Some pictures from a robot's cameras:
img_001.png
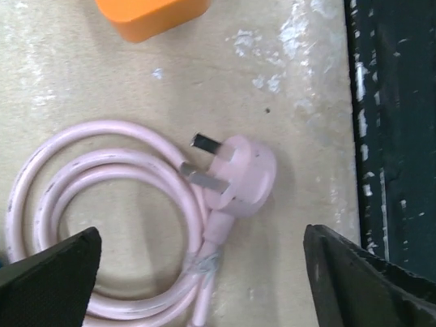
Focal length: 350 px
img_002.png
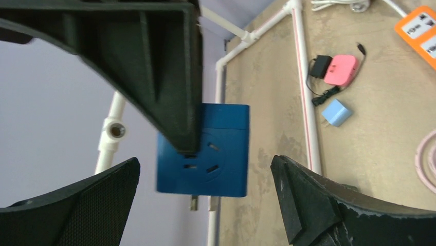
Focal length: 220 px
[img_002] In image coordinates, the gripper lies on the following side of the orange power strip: left.
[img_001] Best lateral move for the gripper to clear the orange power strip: right.
